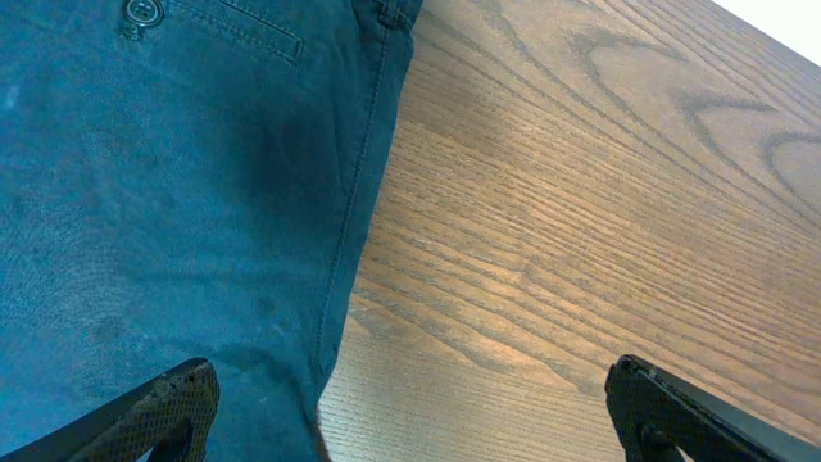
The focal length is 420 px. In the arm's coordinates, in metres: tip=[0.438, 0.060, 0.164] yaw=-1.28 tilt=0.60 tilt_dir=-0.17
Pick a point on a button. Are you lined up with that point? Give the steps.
Button: pixel (149, 19)
Going straight down, the gripper lands at: (334, 307)
Gap right in the picture ≈ -0.091 m
Gap up in the picture ≈ 0.135 m
Picture right, in the arm's axes = (cos(yaw), sin(yaw)) = (cos(-1.28), sin(-1.28)) = (0.287, -0.958)
Picture up, in the arm's axes = (-sin(yaw), cos(yaw)) = (0.958, 0.287)
Move = gap right × picture right + gap up × picture up = -0.091 × (0.287, -0.958) + 0.135 × (0.958, 0.287) = (0.103, 0.126) m
Goal = tip + move = (0.438, 0.060) + (0.103, 0.126) = (0.541, 0.186) m
Distance to move = √(0.103² + 0.126²) = 0.163 m
Lined up (within 0.02 m)? 0.163 ≥ 0.02, so no
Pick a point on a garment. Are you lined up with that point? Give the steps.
Garment: pixel (198, 123)
Going straight down, the gripper lands at: (334, 307)
Gap right in the picture ≈ -0.070 m
Gap up in the picture ≈ 0.090 m
Picture right, in the arm's axes = (cos(yaw), sin(yaw)) = (cos(-1.28), sin(-1.28)) = (0.287, -0.958)
Picture up, in the arm's axes = (-sin(yaw), cos(yaw)) = (0.958, 0.287)
Move = gap right × picture right + gap up × picture up = -0.070 × (0.287, -0.958) + 0.090 × (0.958, 0.287) = (0.066, 0.093) m
Goal = tip + move = (0.438, 0.060) + (0.066, 0.093) = (0.504, 0.153) m
Distance to move = √(0.066² + 0.093²) = 0.114 m
Lined up (within 0.02 m)? 0.114 ≥ 0.02, so no
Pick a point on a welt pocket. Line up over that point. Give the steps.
Welt pocket: pixel (254, 34)
Going straight down, the gripper lands at: (334, 307)
Gap right in the picture ≈ -0.047 m
Gap up in the picture ≈ 0.138 m
Picture right, in the arm's axes = (cos(yaw), sin(yaw)) = (cos(-1.28), sin(-1.28)) = (0.287, -0.958)
Picture up, in the arm's axes = (-sin(yaw), cos(yaw)) = (0.958, 0.287)
Move = gap right × picture right + gap up × picture up = -0.047 × (0.287, -0.958) + 0.138 × (0.958, 0.287) = (0.119, 0.085) m
Goal = tip + move = (0.438, 0.060) + (0.119, 0.085) = (0.557, 0.145) m
Distance to move = √(0.119² + 0.085²) = 0.146 m
Lined up before moving (within 0.02 m)? 0.146 ≥ 0.02, so no
